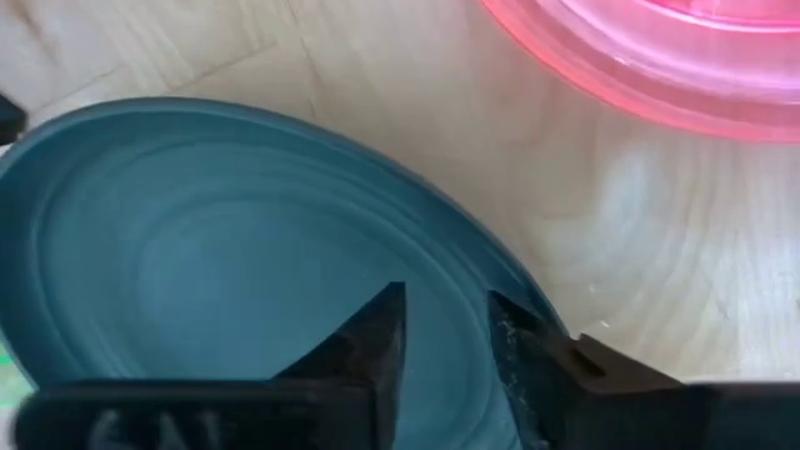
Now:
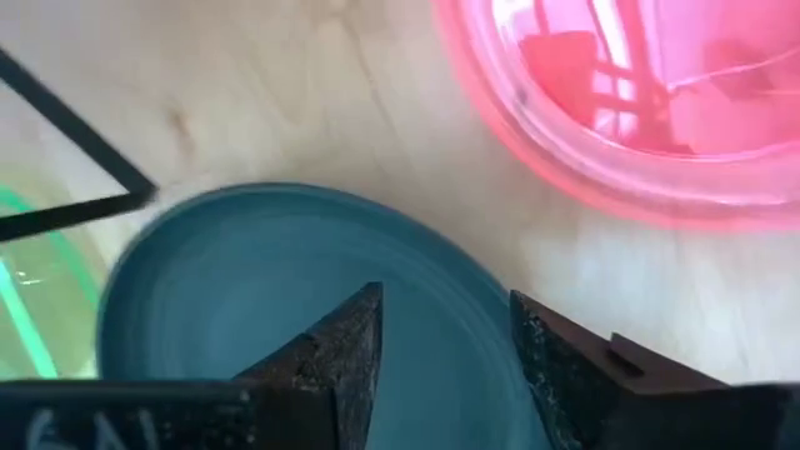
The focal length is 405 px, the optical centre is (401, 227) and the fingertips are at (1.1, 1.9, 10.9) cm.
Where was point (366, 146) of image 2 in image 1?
[294, 38]
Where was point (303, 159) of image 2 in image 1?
[209, 61]
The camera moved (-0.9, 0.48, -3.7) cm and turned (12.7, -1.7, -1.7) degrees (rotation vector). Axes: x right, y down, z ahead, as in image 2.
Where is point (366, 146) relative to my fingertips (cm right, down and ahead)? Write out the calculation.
Match in image 1: (294, 38)
Lens distortion: small
Corrected for the turn = (294, 38) rotated by (-12.7, 1.7, 1.7) degrees = (318, 137)
Shift in x = 318 - 366 = -48 px
Pixels from centre = 318 - 401 = -83 px
Depth = (focal length × move right - pixels from centre × move ahead) / shift = (405 × (-0.9) - (-83) × (-3.7)) / (-48) = (-364.5 - 307.1) / (-48) = -671.6 / (-48) = 14.0 cm
Right of the camera = (x - centre x) × depth / focal length = (366 - 401) × 14.0 / 405 = -1.2 cm
Down from the camera = (y - centre y) × depth / focal length = (146 - 227) × 14.0 / 405 = -2.8 cm
Offset = (right, down, depth) - fingertips = (-1.2, -2.8, 14.0) - (1.1, 1.9, 10.9) = (-2.3, -4.7, 3.1) cm
Would closing now pinch that exact spot? no
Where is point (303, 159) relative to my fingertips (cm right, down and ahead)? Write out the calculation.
Match in image 1: (209, 61)
Lens distortion: small
Corrected for the turn = (209, 61) rotated by (-12.7, 1.7, 1.7) degrees = (238, 155)
Shift in x = 238 - 303 = -65 px
Pixels from centre = 238 - 401 = -163 px
Depth = (focal length × move right - pixels from centre × move ahead) / shift = (405 × (-0.9) - (-163) × (-3.7)) / (-65) = (-364.5 - 603.1) / (-65) = -967.6 / (-65) = 14.9 cm
Right of the camera = (x - centre x) × depth / focal length = (303 - 401) × 14.9 / 405 = -3.6 cm
Down from the camera = (y - centre y) × depth / focal length = (159 - 227) × 14.9 / 405 = -2.5 cm
Offset = (right, down, depth) - fingertips = (-3.6, -2.5, 14.9) - (1.1, 1.9, 10.9) = (-4.7, -4.4, 4.0) cm
Would closing now pinch that exact spot? no
